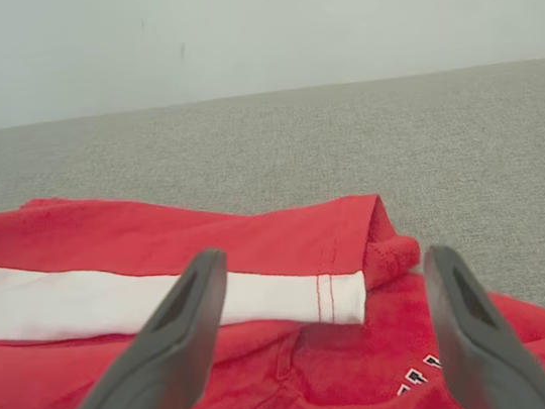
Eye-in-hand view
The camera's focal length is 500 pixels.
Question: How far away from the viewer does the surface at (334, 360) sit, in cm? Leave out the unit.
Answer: 18.7

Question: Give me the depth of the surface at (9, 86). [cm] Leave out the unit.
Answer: 64.3

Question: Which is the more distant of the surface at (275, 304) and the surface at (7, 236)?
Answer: surface at (7, 236)

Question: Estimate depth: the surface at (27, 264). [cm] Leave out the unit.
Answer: 24.5

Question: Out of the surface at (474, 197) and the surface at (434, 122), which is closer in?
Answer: surface at (474, 197)

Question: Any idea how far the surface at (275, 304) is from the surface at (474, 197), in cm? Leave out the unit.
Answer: 14.1

